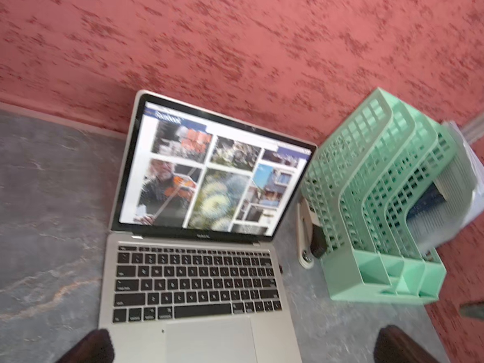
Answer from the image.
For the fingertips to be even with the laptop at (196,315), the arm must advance 223 millimetres.
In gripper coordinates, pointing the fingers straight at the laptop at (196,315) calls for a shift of 72 millimetres to the left and 262 millimetres down.
